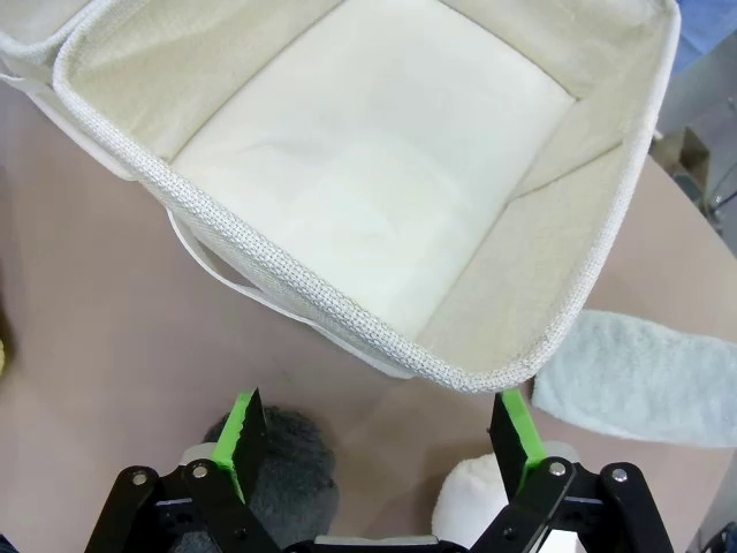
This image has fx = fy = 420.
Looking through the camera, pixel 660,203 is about 0.306 m away.
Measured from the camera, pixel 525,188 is 0.263 m away.
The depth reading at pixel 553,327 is 0.121 m.
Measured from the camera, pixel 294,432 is 0.231 m away.
